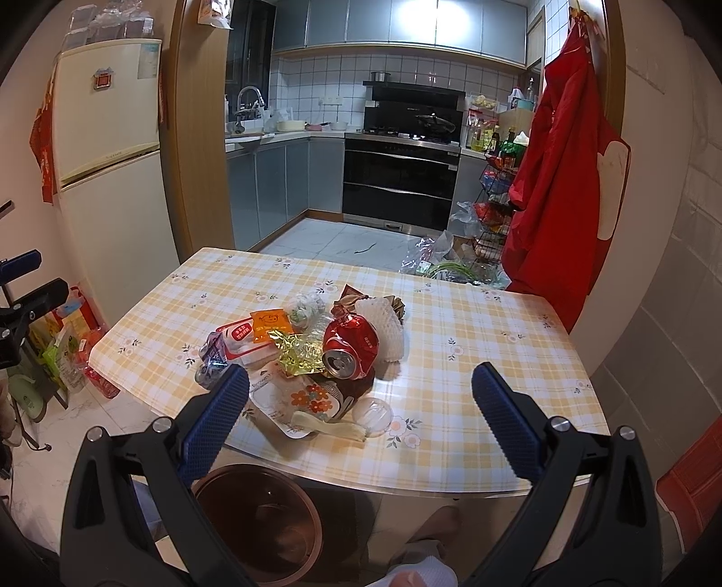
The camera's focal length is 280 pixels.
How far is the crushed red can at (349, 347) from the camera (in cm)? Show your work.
Actual size ≈ 10.3 cm
Endpoints: (340, 378), (359, 315)
Size in pixels = √((359 − 340)² + (378 − 315)²) = 66 px
Depth = focal length × actual size ÷ size in pixels = 280 × 10.3 ÷ 66 = 43.7 cm
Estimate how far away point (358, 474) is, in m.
0.342
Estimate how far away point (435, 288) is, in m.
0.756
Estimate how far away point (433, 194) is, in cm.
204.0
